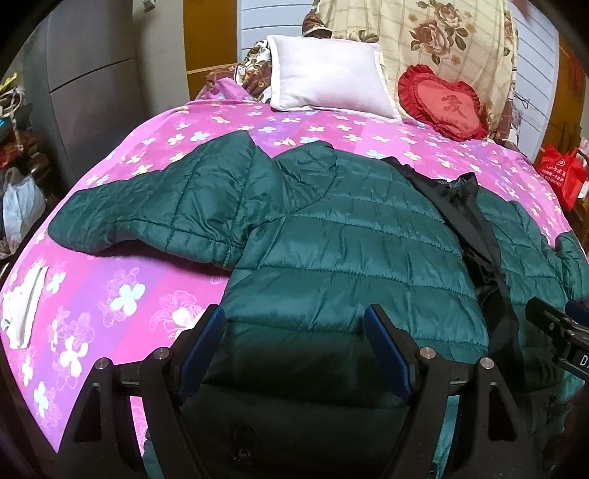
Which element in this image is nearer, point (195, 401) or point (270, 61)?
point (195, 401)

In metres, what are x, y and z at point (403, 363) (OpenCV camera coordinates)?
(0.039, 0.042, 0.067)

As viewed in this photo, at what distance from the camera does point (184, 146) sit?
38.4 cm

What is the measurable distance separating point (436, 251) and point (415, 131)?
522 millimetres

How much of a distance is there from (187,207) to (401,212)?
203 millimetres

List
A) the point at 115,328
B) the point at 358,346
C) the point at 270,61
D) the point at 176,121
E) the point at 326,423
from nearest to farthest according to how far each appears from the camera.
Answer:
the point at 326,423 < the point at 358,346 < the point at 115,328 < the point at 176,121 < the point at 270,61

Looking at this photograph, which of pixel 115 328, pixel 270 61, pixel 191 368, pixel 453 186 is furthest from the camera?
pixel 270 61

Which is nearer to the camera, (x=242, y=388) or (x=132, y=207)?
(x=242, y=388)

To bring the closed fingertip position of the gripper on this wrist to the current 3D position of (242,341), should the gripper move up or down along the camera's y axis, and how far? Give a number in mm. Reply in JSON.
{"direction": "down", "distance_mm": 22}

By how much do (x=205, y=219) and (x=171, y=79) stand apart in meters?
1.451

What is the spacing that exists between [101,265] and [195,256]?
6.13 inches

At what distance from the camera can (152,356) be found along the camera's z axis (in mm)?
66

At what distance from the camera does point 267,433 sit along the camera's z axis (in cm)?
8.7

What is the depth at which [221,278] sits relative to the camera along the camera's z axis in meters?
0.190

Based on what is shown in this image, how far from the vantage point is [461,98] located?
61.4cm

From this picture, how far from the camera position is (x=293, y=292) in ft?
0.490

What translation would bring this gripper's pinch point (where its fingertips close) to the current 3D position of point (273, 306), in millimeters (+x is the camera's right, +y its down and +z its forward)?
(-13, 4, 12)

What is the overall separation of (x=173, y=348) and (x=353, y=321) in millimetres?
105

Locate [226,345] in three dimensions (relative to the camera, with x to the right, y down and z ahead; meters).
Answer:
(-0.042, 0.060, 0.125)

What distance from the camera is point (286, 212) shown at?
0.628 ft

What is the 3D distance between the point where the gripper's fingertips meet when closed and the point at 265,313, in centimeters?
2.2

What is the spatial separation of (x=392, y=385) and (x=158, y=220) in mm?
181

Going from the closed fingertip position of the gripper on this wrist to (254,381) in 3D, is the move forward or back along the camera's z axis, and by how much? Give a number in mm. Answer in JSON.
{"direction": "back", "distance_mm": 21}

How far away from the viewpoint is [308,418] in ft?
0.311

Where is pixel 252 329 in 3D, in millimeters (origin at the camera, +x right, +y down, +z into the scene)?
(-26, 51, 133)

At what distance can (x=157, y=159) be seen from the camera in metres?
0.356
